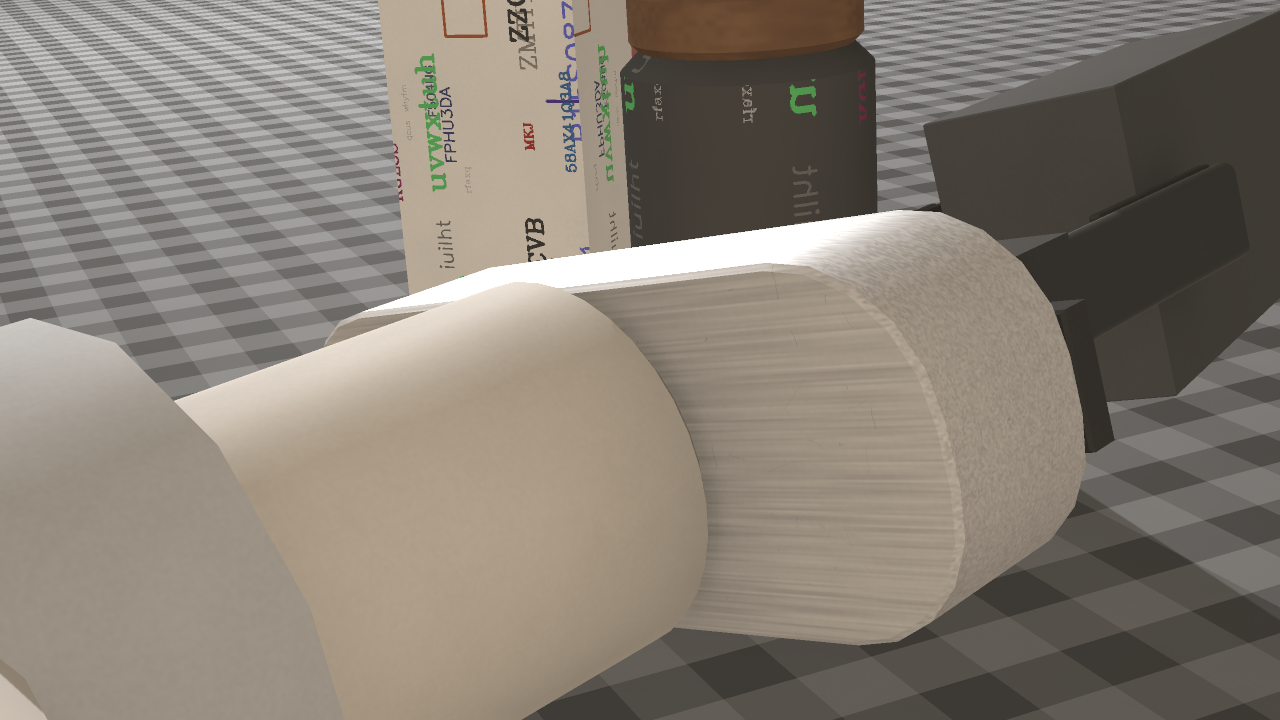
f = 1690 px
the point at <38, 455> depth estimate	16 centimeters
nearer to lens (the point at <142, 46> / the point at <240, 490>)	the point at <240, 490>
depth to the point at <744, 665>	38 centimeters
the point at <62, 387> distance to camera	17 centimeters
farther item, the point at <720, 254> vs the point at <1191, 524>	the point at <1191, 524>
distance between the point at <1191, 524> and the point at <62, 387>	33 centimeters
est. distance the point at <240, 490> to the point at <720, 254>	8 centimeters
